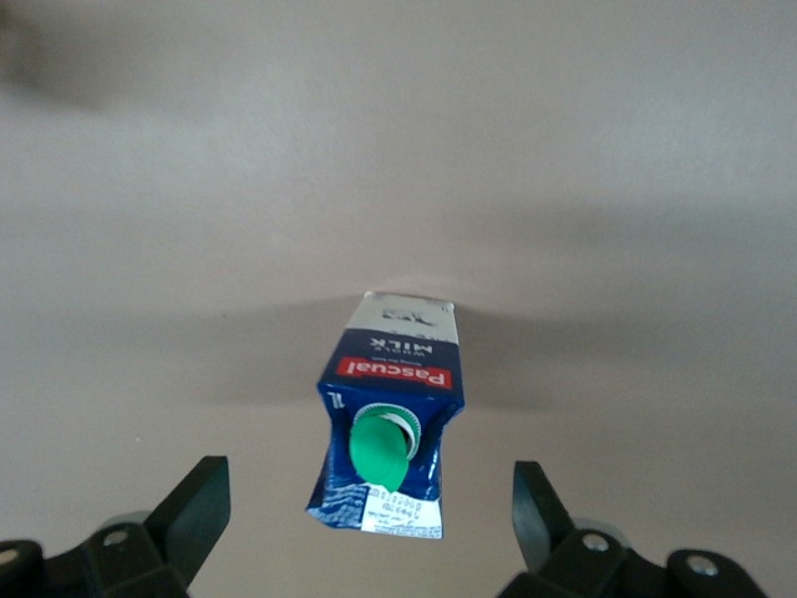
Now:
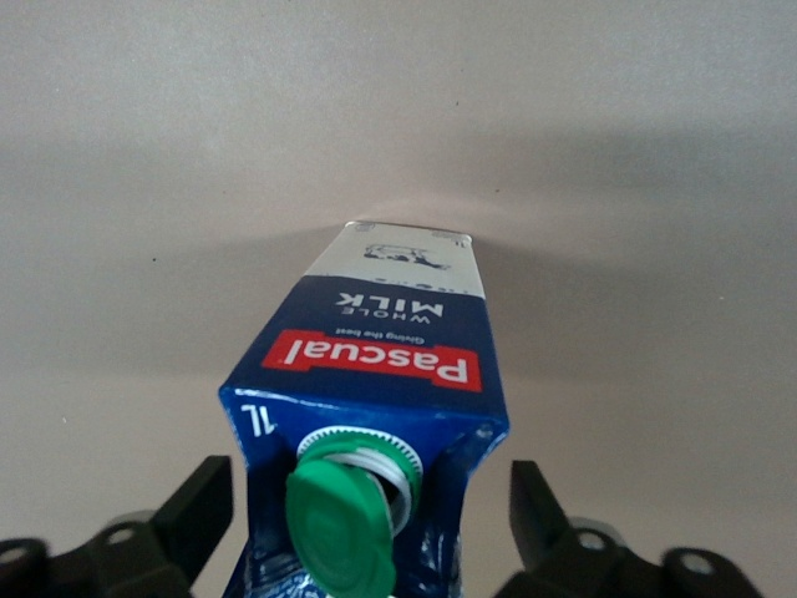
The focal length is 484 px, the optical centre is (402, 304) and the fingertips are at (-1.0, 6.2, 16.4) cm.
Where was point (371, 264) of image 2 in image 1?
[387, 322]
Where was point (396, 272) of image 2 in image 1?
[403, 327]
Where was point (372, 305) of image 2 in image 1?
[391, 346]
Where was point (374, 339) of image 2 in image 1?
[393, 363]
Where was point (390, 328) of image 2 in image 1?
[402, 357]
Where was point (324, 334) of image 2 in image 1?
[365, 359]
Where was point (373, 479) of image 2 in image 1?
[396, 426]
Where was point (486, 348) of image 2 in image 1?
[456, 368]
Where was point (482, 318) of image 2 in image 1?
[455, 354]
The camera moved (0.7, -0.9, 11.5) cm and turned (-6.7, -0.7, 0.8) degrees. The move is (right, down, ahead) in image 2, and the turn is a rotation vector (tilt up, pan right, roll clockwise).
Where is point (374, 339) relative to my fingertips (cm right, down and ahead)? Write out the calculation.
In image 1: (393, 363)
Lens distortion: small
Corrected for the turn = (393, 363) rotated by (6.7, 0.7, -0.8) degrees = (399, 306)
Parallax in y = 306 − 339 = -33 px
Pixels from centre = 306 − 304 = 2 px
Depth = (focal length × move down − pixels from centre × move ahead) ÷ parallax = (484 × (-0.9) − 2 × 11.5) ÷ (-33) = (-435.6 − 23) ÷ (-33) = -458.6 ÷ (-33) = 13.9 cm
Right of the camera = (x − centre x) × depth ÷ focal length = (374 − 402) × 13.9 ÷ 484 = -0.8 cm
Down from the camera = (y − centre y) × depth ÷ focal length = (339 − 304) × 13.9 ÷ 484 = 1.0 cm
Offset = (right, down, depth) − fingertips = (-0.8, 1.0, 13.9) − (-1.0, 6.2, 16.4) = (0.2, -5.2, -2.5) cm
Between the fingers? no
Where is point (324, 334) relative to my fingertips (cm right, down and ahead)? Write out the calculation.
In image 1: (365, 359)
Lens distortion: small
Corrected for the turn = (365, 359) rotated by (6.7, 0.7, -0.8) degrees = (372, 303)
Parallax in x = 372 − 324 = 48 px
Pixels from centre = 372 − 402 = -30 px
Depth = (focal length × move right − pixels from centre × move ahead) ÷ parallax = (484 × 0.7 − (-30) × 11.5) ÷ 48 = (338.8 − (-345)) ÷ 48 = 683.8 ÷ 48 = 14.2 cm
Right of the camera = (x − centre x) × depth ÷ focal length = (324 − 402) × 14.2 ÷ 484 = -2.3 cm
Down from the camera = (y − centre y) × depth ÷ focal length = (334 − 304) × 14.2 ÷ 484 = 0.9 cm
Offset = (right, down, depth) − fingertips = (-2.3, 0.9, 14.2) − (-1.0, 6.2, 16.4) = (-1.3, -5.3, -2.2) cm
Between the fingers? no
